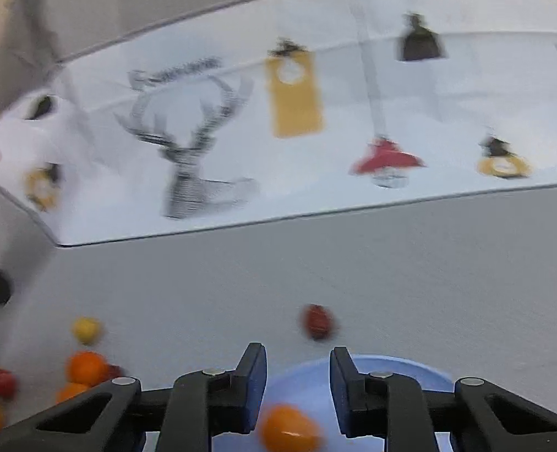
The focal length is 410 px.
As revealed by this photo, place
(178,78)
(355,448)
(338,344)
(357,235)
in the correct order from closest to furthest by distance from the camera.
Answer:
(355,448)
(338,344)
(357,235)
(178,78)

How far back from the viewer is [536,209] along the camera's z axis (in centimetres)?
35.8

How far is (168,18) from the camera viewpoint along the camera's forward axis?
0.50m

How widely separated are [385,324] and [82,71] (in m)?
0.54

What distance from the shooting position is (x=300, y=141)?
498 mm

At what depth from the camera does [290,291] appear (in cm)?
35.9

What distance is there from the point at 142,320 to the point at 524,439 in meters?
0.36

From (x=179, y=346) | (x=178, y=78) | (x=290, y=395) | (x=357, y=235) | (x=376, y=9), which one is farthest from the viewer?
(x=178, y=78)

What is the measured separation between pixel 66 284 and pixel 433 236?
40.8 centimetres

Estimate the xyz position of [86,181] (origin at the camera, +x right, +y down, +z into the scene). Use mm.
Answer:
(-286, -70, 568)

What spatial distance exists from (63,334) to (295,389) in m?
0.27

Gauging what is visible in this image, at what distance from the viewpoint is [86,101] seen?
549mm

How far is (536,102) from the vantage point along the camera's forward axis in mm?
431

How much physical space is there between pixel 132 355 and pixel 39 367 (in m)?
0.11

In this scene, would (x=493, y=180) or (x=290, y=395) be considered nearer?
(x=290, y=395)

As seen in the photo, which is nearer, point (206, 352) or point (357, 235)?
point (206, 352)

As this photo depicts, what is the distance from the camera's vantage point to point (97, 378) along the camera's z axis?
305 mm

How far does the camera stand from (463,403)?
79 mm

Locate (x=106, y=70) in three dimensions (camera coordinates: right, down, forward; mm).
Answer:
(-249, -229, 531)

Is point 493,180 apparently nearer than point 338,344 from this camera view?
No

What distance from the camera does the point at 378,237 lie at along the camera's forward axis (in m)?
0.39

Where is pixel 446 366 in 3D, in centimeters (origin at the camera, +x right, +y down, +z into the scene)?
(11.8, 9.8, 26.2)

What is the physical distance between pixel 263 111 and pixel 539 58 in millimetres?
371
